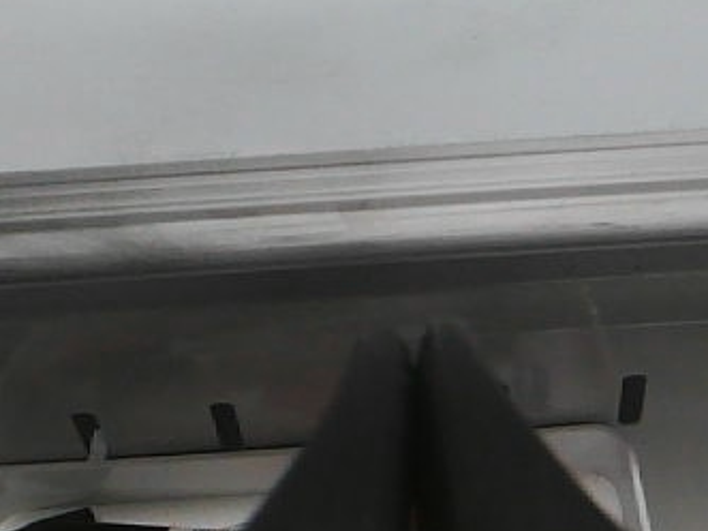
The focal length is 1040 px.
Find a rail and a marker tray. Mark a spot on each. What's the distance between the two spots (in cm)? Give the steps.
Rail: at (409, 193), depth ≈ 19.5 cm
Marker tray: at (5, 510), depth ≈ 32.5 cm
Offset across the image ≈ 16.4 cm
Depth offset = 32.5 − 19.5 = 13.0 cm
Straight-line distance = √(offset across the image² + depth offset²) = √(16.4² + 13.0²) = 20.9 cm
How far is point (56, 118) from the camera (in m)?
0.200
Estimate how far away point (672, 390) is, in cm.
30.5
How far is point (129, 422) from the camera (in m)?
0.315
